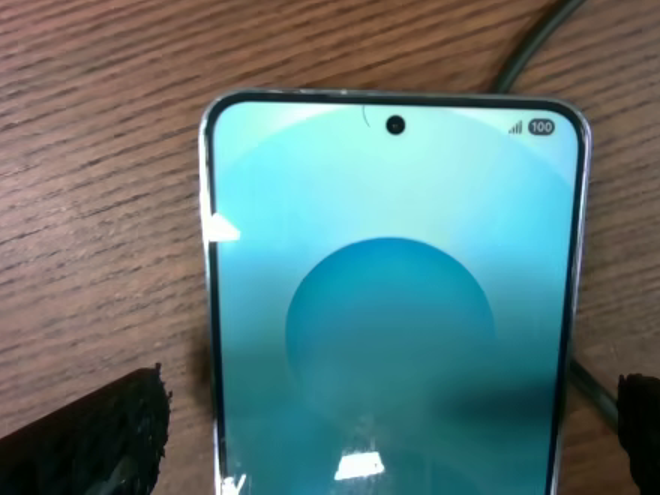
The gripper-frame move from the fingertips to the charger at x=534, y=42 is 2.8 cm to the right, 6.2 cm up and 3.4 cm forward.
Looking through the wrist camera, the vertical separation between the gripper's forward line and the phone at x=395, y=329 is 1.3 cm up.
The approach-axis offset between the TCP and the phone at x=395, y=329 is 0.5 cm.
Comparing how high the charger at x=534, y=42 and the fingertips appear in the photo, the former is higher.
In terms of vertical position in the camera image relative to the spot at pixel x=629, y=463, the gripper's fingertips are further up.
